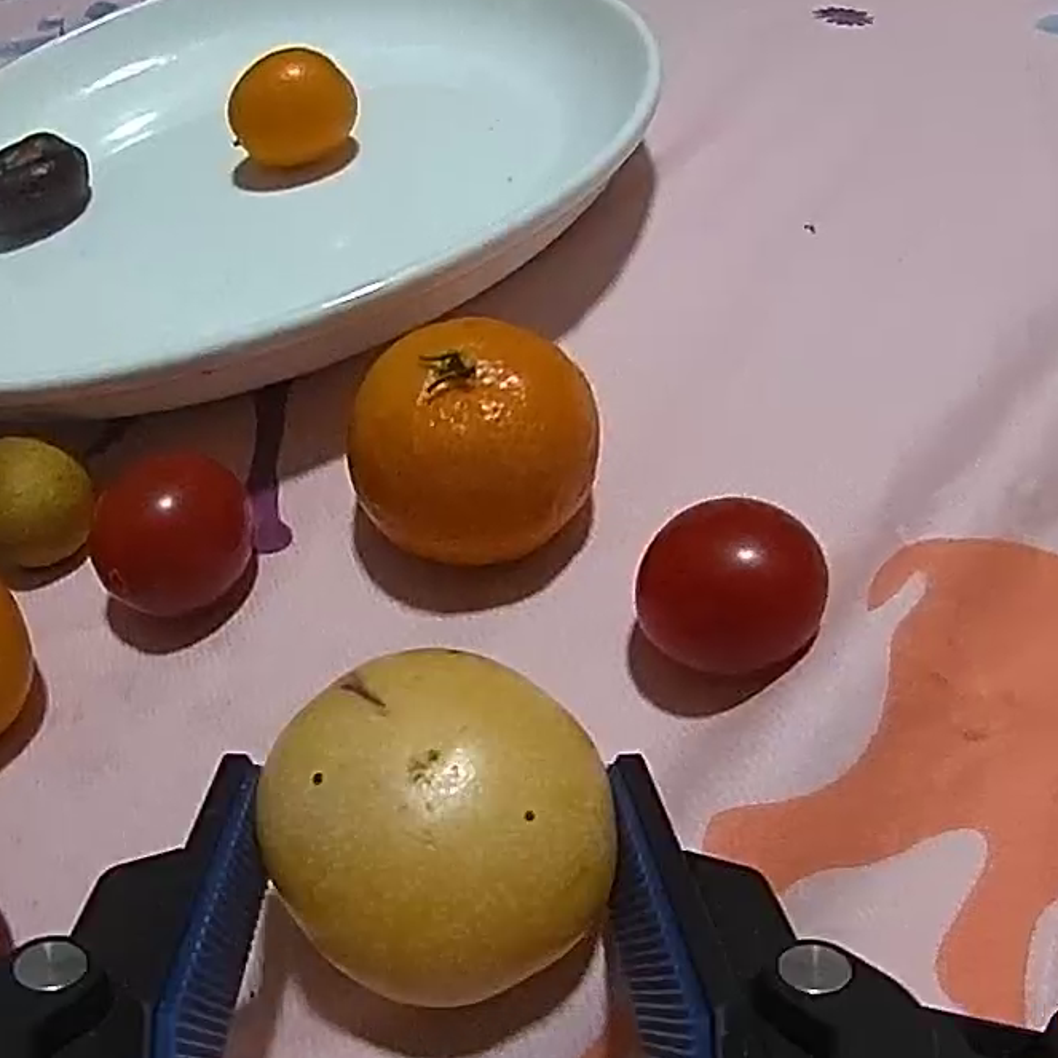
Query: Plotting raw top-origin pixel (x, y) centers on a standard y-up chart, which point sits nearer the chart's top, the red tomato at (736, 573) or the pale yellow fruit at (434, 832)?
a: the red tomato
b: the pale yellow fruit
Result: b
Query: If the image is rotated 180 degrees, which side of the red tomato at (736, 573) does the pale yellow fruit at (434, 832) end up on: right or left?
a: right
b: left
Result: a
Query: If this photo were rotated 180 degrees, would the red tomato at (736, 573) end up to the left or right of the pale yellow fruit at (434, 832)?
a: right
b: left
Result: b
